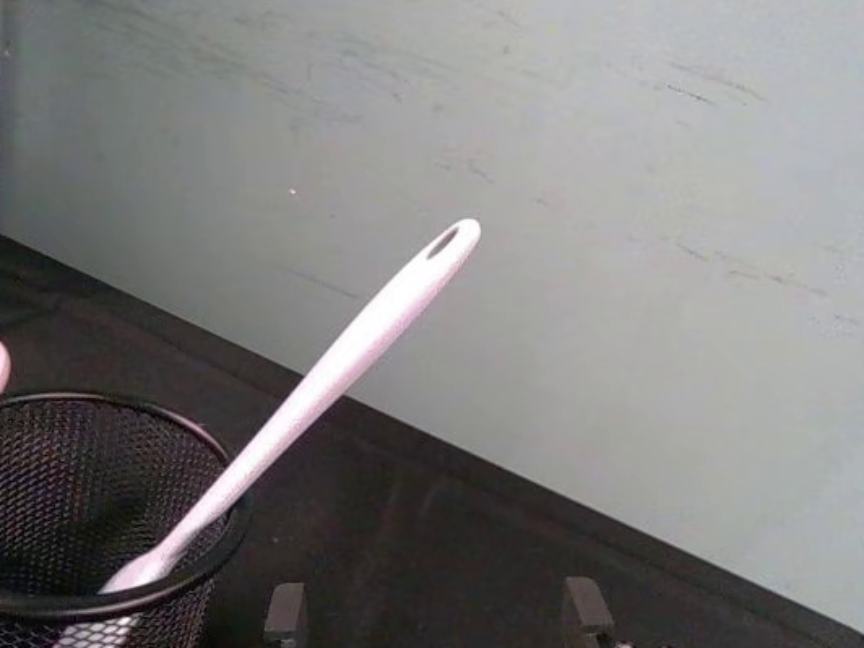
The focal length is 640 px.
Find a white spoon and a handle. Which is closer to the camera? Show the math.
White spoon: at (86, 645), depth: about 14.5 cm
Handle: at (393, 309), depth: about 16.7 cm
Depths: 14.5 < 16.7
Closer to the camera: white spoon
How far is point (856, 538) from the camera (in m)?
0.686
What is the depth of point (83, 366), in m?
0.390
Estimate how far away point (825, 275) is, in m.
0.606
